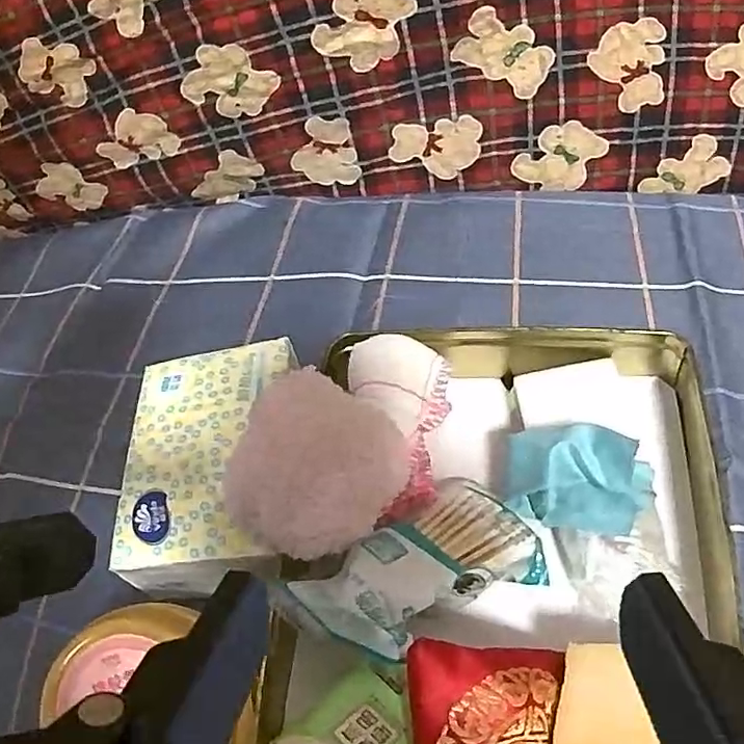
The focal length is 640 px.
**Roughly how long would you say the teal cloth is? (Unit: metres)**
0.068 m

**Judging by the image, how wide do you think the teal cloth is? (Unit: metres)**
0.048 m

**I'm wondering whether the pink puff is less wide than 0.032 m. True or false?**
false

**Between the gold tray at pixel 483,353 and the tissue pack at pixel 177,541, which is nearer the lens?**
the tissue pack

